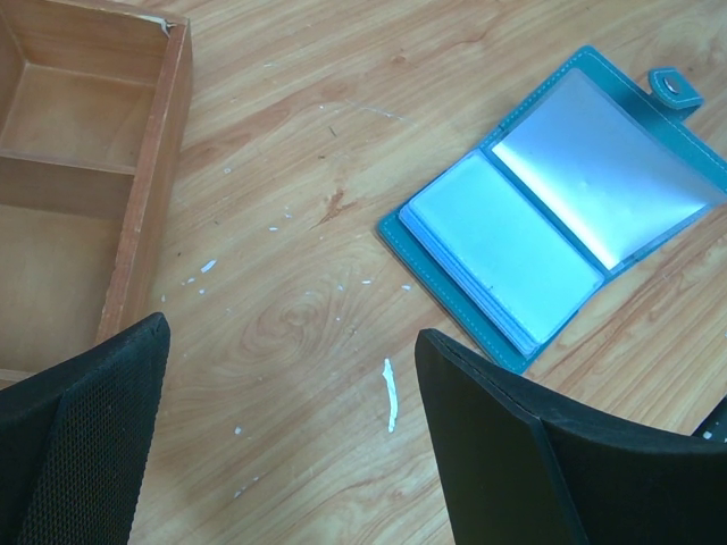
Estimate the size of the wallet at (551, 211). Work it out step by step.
Actual span ~ 15.9 cm
Endpoints: (442, 305), (695, 88)
Span in the image = sqrt((695 - 442)**2 + (305 - 88)**2) = 333 px
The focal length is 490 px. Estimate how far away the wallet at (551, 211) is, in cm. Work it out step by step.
Depth = focal length * actual span / span in the image = 490 * 15.9 / 333 = 23.4 cm
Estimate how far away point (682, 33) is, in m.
0.348
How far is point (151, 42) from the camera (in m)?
0.234
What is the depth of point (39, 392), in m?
0.090
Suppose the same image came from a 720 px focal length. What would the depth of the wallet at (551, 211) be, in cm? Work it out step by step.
Depth = focal length * actual span / span in the image = 720 * 15.9 / 333 = 34.4 cm
